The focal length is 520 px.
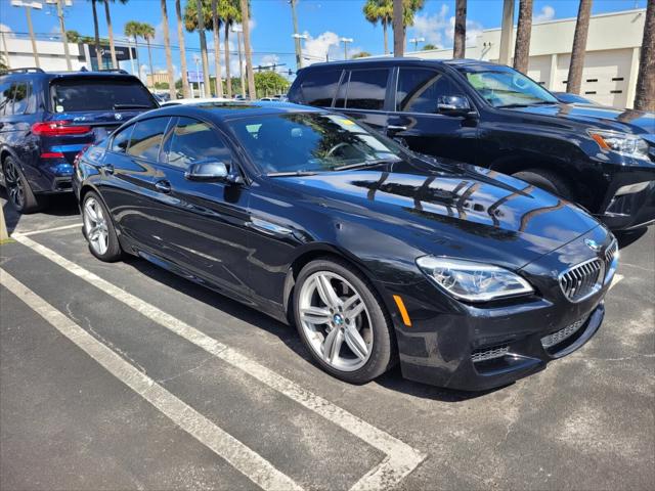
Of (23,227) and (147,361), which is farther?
(23,227)

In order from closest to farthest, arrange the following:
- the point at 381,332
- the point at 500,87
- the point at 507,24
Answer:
the point at 381,332, the point at 500,87, the point at 507,24

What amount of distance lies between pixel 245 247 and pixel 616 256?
2.29 meters

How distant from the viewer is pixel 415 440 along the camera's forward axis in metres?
2.52

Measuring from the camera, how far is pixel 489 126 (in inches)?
208

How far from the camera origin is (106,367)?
3256 mm

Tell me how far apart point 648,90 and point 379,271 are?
11168 millimetres

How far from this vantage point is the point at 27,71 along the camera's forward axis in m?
7.66

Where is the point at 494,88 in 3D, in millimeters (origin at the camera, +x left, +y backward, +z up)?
(-1859, -5805, 1745)

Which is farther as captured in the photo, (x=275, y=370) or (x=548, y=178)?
(x=548, y=178)

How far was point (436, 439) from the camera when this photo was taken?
2.52m

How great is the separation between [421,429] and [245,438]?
871 millimetres

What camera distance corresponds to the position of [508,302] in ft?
8.06

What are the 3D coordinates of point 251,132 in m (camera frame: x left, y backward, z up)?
(0.54, -3.70, 0.80)

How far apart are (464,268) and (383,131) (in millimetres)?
4001

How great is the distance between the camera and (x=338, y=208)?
2939 millimetres

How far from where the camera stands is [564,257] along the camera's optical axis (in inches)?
104

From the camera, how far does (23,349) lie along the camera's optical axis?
352 centimetres

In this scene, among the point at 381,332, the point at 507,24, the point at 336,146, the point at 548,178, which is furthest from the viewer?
the point at 507,24

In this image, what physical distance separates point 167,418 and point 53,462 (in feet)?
1.77

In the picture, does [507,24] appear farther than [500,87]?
Yes

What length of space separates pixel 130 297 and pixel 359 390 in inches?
93.4

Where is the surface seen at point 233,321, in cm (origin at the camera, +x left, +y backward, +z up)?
(69, -386, -56)
